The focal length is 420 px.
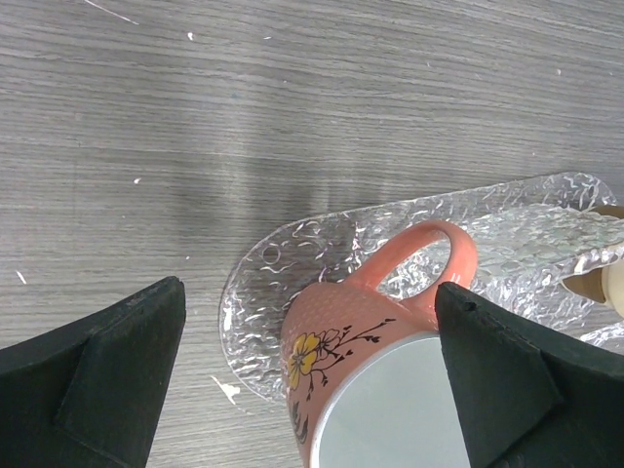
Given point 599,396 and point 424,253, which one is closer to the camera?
point 599,396

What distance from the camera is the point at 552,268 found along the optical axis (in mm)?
183

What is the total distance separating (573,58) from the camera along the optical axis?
26.6 centimetres

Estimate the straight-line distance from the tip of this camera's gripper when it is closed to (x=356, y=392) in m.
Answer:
0.040

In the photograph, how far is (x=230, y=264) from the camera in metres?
0.227

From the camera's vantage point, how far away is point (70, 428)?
80 millimetres

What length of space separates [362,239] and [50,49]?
177 mm

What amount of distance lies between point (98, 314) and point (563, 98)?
0.293 meters

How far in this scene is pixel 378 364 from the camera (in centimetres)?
14.2

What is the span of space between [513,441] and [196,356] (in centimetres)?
17.9

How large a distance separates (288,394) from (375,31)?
186 millimetres

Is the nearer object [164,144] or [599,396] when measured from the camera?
[599,396]

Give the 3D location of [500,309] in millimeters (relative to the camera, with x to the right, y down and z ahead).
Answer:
(49, 20, 109)

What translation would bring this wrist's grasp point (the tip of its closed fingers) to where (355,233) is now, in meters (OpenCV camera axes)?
(0.026, -0.019, 0.095)

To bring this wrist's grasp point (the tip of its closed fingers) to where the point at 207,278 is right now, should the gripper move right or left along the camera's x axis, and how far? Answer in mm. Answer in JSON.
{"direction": "left", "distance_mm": 54}

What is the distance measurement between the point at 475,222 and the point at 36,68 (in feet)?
0.780

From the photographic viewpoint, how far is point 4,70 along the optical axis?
179mm

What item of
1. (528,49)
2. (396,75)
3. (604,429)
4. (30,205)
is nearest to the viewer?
(604,429)

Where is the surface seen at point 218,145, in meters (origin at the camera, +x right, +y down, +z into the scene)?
(-0.047, -0.044, 0.212)

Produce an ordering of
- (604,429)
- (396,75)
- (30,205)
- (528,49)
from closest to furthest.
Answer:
1. (604,429)
2. (30,205)
3. (396,75)
4. (528,49)

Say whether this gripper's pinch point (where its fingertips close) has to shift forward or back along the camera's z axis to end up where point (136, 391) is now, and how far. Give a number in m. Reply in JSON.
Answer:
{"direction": "back", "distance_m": 0.041}

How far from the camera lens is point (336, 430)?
0.147 m

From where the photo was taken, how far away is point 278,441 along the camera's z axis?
260 mm

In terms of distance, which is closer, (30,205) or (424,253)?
(30,205)

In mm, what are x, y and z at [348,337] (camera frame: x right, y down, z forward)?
(13, 38, 152)

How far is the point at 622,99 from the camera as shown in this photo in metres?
0.286

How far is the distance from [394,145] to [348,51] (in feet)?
0.187
